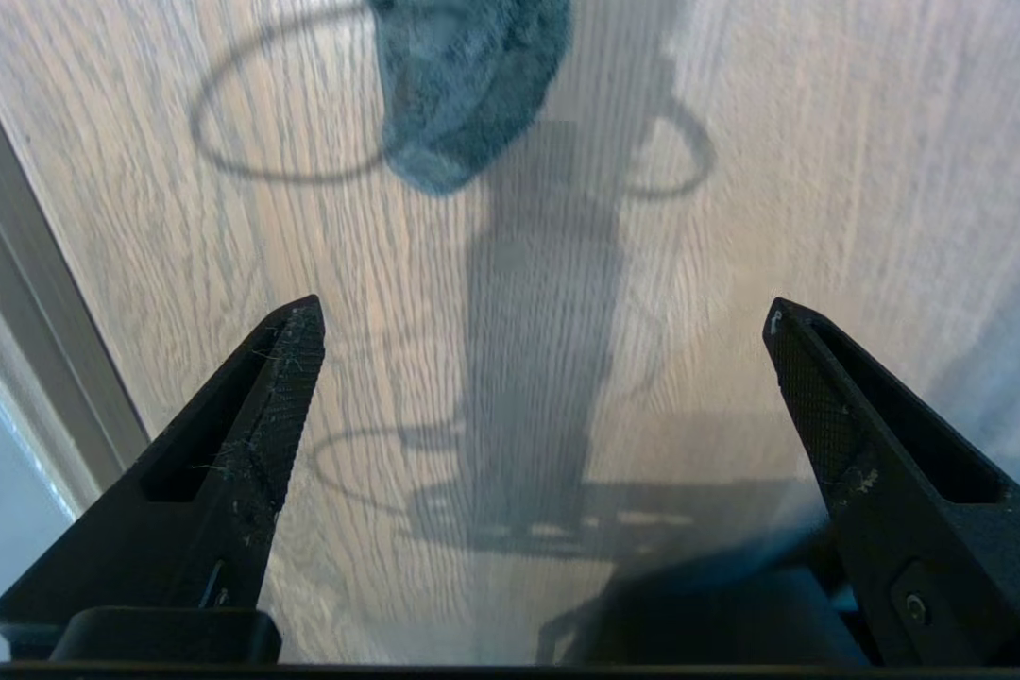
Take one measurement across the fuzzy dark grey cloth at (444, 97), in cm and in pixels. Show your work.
True size ≈ 8.0 cm
Edges: (383, 97), (543, 97)
Size in pixels = 543 − 383 = 160 px
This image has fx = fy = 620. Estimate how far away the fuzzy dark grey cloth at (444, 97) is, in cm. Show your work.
Distance from the camera = focal length × true size / size in pixels = 620 × 8.0 / 160 = 31.0 cm
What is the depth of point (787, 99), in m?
0.318
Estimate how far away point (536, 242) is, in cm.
36.9
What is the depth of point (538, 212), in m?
0.357
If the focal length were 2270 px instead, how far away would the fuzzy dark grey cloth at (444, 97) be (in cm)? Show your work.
Distance from the camera = focal length × true size / size in pixels = 2270 × 8.0 / 160 = 113.5 cm
